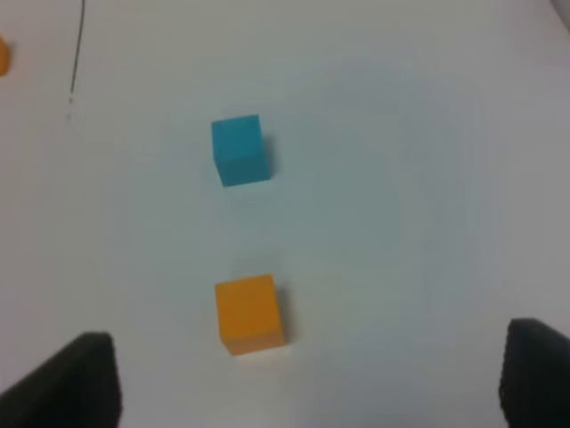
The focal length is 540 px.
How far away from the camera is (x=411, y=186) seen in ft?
1.310

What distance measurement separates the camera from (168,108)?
45.2 cm

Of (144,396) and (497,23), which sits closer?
(144,396)

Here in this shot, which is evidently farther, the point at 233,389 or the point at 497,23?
the point at 497,23

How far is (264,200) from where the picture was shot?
0.399 m

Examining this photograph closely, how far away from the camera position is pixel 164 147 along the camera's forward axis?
1.412ft

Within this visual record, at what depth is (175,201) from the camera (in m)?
0.402

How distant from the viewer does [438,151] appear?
41.6 centimetres

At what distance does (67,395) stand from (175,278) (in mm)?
277

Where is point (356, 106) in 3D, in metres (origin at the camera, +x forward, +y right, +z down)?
(0.444, 0.057, -0.088)

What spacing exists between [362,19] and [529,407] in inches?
17.67

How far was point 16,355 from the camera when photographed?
0.345 m

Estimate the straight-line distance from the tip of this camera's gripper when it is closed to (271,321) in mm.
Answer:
201

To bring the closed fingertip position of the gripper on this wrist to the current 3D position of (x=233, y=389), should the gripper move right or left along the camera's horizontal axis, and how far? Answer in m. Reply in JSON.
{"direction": "left", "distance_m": 0.035}

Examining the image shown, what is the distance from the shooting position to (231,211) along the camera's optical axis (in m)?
0.395

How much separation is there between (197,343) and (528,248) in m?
0.229

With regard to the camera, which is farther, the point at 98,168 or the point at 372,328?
the point at 98,168

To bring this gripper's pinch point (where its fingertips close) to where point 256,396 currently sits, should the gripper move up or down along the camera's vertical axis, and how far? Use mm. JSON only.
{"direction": "down", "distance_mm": 79}

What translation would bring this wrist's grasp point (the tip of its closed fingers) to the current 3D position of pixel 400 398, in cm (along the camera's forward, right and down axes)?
(20.2, 6.4, 7.8)

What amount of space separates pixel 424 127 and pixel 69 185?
27.7 cm

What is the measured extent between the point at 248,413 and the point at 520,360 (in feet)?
0.784

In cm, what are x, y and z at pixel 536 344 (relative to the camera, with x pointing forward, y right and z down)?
(10.4, 4.7, 2.5)

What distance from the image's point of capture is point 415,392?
1.061 feet

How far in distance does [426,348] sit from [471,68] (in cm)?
25.0

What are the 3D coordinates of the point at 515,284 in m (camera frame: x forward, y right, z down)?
(0.356, 0.148, 0.046)
